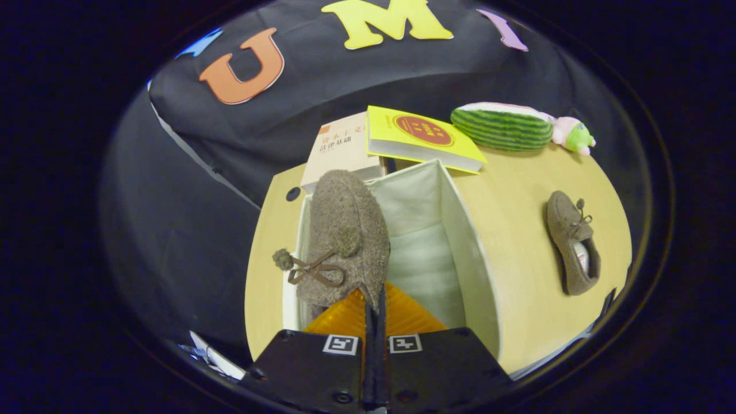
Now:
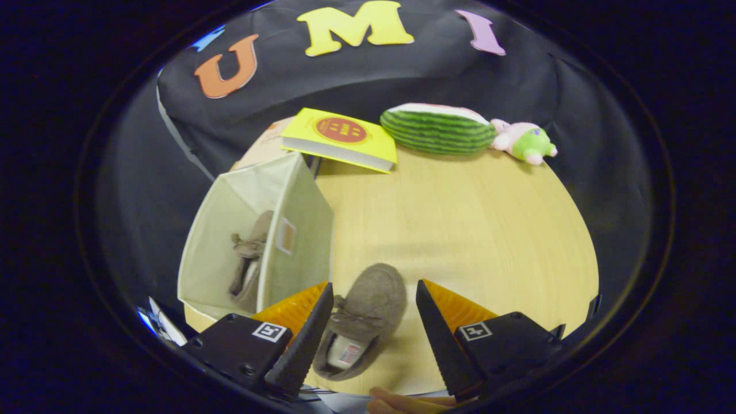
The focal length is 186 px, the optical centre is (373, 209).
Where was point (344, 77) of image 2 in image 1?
[394, 72]
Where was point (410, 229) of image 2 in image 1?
[522, 229]
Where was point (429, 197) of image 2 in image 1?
[525, 196]
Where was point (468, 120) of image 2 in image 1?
[539, 120]
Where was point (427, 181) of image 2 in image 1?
[516, 180]
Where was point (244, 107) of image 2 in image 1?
[275, 112]
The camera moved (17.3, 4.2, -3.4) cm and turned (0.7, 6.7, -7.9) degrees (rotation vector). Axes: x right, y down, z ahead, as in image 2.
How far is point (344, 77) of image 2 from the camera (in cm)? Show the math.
Same point in image 1: (394, 72)
Lens distortion: too large to triangulate
Depth ≈ 44.8 cm
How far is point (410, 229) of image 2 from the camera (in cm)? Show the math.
Same point in image 1: (522, 229)
Lens distortion: too large to triangulate
Depth ≈ 32.4 cm
